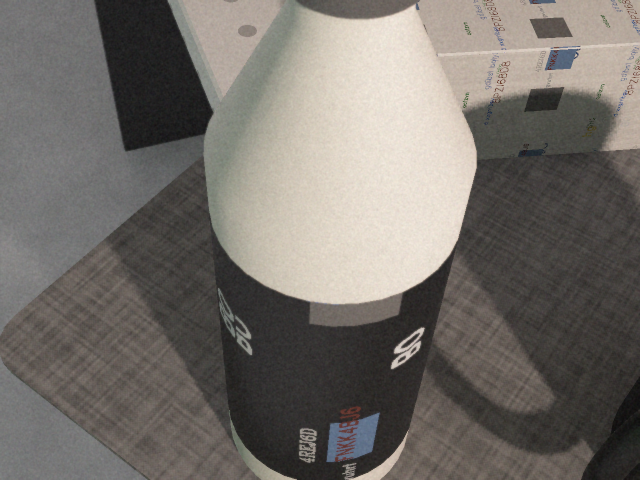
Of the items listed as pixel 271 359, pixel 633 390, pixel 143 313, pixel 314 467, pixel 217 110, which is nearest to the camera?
pixel 217 110

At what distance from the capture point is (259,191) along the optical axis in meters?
0.185

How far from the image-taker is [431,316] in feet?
0.753

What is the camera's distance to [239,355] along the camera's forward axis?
0.242 meters

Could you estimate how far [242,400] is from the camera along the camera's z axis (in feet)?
0.864

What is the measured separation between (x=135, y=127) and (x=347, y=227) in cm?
106.7

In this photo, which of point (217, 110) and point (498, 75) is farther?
point (498, 75)

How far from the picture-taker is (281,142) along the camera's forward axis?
0.587 feet

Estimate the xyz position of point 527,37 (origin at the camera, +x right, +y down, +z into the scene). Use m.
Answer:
(0.086, -0.084, 0.355)

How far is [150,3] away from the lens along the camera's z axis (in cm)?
106.1

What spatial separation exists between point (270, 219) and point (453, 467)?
15.6 centimetres

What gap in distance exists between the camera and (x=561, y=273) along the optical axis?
35.9 centimetres

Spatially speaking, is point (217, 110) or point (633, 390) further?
point (633, 390)

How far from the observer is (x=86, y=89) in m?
1.312

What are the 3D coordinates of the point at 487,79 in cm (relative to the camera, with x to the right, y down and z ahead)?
(7.0, -6.8, 35.9)

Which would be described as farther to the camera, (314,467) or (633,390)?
(633,390)

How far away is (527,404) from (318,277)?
0.158m

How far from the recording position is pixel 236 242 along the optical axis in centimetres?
20.0

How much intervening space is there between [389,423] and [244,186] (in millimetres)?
109

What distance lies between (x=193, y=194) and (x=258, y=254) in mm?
190

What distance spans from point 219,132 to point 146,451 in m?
0.152

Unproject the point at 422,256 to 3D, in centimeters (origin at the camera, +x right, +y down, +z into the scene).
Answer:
(2.4, 0.4, 19.7)

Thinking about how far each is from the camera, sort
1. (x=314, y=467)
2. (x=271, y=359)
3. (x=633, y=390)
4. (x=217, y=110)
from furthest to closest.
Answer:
(x=633, y=390)
(x=314, y=467)
(x=271, y=359)
(x=217, y=110)
